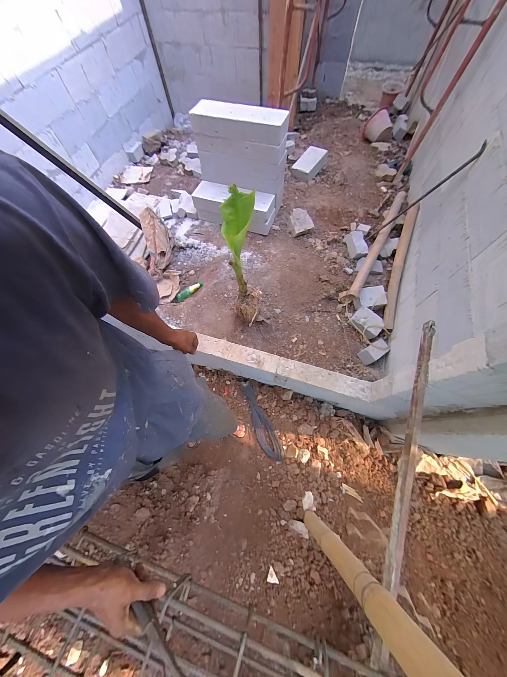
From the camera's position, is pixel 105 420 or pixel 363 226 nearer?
pixel 105 420

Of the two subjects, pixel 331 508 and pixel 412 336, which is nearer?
pixel 331 508

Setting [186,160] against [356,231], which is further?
[186,160]

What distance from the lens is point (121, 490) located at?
2.743 ft

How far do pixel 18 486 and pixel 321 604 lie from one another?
108.8cm

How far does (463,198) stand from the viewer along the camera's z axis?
113.4cm

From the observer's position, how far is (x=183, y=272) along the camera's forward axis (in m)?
1.657

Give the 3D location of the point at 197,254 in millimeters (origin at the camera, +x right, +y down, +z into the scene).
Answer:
(-422, -626, 1660)

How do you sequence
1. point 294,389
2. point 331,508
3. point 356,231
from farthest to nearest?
point 356,231 > point 294,389 > point 331,508

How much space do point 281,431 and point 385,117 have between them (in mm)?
2648

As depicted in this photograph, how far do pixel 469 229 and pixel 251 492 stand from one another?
1.561m

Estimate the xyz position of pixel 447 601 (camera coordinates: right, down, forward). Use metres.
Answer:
(0.717, 0.972, 0.822)

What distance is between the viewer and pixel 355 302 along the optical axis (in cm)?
156.3

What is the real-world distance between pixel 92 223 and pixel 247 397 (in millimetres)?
1167

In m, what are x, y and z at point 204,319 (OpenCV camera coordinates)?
(-0.326, -0.126, 1.478)

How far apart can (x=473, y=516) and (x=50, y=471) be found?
150.7 centimetres

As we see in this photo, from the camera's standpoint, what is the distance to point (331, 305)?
1572 millimetres

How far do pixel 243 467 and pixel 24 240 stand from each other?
46.33 inches

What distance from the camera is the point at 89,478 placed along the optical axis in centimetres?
28.7

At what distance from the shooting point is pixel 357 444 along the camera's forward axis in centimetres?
112.8

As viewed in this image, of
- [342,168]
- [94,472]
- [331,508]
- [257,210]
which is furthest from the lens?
[342,168]

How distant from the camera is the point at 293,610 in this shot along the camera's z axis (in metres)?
0.758

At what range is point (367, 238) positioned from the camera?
1.672m
